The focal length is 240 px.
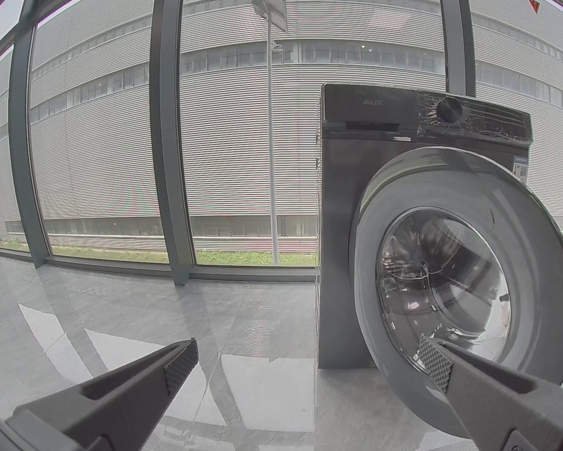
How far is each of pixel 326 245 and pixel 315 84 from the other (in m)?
0.859

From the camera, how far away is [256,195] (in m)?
1.228

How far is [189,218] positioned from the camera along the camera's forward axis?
1309 millimetres

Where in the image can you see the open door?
[468,274]

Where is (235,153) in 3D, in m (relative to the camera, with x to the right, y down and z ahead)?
(-0.239, -0.366, 1.172)

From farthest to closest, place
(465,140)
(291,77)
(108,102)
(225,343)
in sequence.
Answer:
(108,102), (291,77), (225,343), (465,140)

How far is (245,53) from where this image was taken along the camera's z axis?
3.306 feet

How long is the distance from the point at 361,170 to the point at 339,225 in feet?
0.442

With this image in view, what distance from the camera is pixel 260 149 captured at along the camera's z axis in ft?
3.780

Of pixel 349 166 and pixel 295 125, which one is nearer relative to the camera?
pixel 349 166

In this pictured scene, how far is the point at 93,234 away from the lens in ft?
4.649

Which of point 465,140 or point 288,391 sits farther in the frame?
point 288,391

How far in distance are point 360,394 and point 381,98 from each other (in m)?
0.808

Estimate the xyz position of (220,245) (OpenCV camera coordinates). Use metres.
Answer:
(-0.350, 0.117, 1.341)

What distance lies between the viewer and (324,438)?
48.4cm

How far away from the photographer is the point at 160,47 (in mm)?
892

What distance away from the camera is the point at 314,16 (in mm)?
903

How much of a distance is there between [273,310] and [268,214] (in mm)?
492
